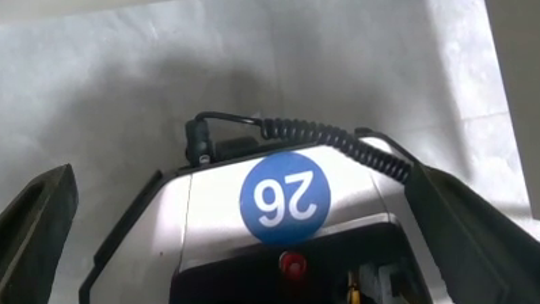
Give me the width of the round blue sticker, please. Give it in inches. 3.8
